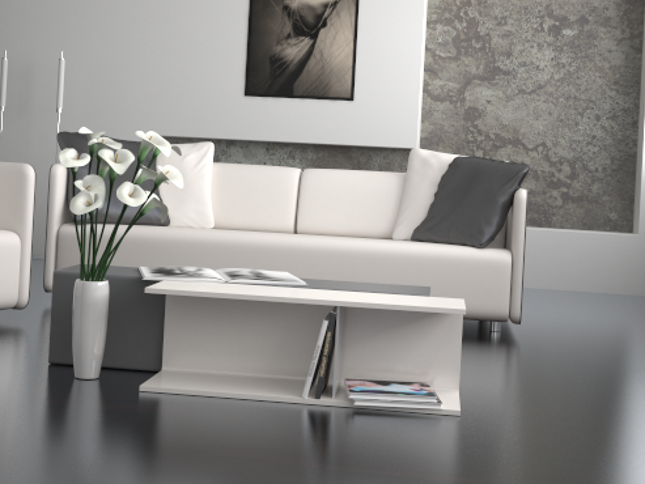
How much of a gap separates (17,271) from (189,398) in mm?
1579

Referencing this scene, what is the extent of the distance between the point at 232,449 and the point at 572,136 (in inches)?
211

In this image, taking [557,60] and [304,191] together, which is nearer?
[304,191]

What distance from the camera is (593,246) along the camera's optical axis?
24.6 ft

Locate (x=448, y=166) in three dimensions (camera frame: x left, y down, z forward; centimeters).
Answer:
(-63, -38, 577)

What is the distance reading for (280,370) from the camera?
3.77 m

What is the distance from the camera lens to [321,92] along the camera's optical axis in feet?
25.2

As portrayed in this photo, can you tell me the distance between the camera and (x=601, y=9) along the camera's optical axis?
25.1 ft

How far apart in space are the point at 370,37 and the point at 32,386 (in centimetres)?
464

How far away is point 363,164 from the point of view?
26.1 ft

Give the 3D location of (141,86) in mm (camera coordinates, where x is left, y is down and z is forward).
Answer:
(1242, -1068, 7854)

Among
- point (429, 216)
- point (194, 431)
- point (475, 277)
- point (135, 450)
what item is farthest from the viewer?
point (429, 216)

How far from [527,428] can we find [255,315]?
37.8 inches

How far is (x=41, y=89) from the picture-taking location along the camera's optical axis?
7.96m

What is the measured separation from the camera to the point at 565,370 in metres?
4.36

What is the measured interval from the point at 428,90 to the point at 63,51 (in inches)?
100

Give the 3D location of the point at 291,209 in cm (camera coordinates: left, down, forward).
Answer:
(16, -17, 588)

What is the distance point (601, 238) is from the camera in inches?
294

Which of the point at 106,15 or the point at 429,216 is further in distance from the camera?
the point at 106,15

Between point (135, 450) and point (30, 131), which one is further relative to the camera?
point (30, 131)

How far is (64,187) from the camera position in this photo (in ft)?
18.0

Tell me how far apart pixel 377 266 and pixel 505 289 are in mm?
585

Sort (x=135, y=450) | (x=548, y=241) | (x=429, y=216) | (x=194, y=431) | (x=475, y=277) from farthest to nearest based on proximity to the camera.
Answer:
(x=548, y=241) > (x=429, y=216) > (x=475, y=277) > (x=194, y=431) > (x=135, y=450)
